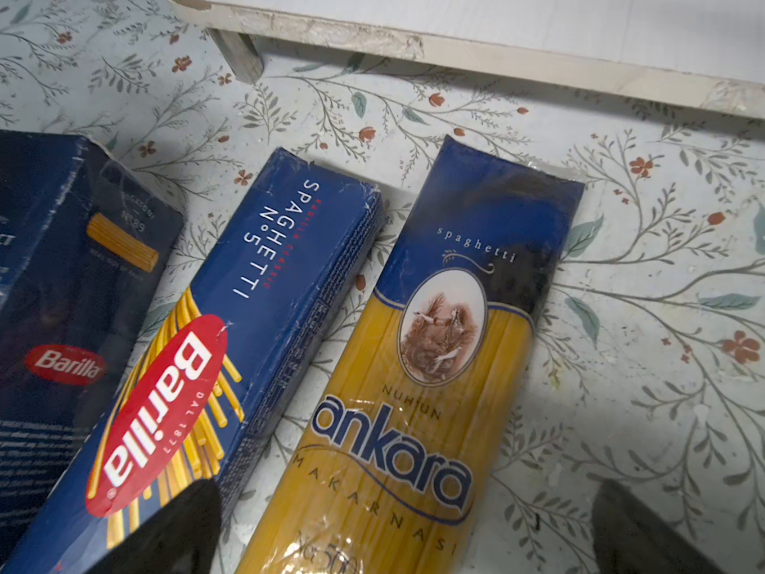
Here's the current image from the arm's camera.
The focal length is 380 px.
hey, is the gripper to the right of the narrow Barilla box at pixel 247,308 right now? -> yes
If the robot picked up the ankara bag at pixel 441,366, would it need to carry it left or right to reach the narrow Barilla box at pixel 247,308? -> left
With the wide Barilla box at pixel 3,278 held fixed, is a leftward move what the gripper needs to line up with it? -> yes
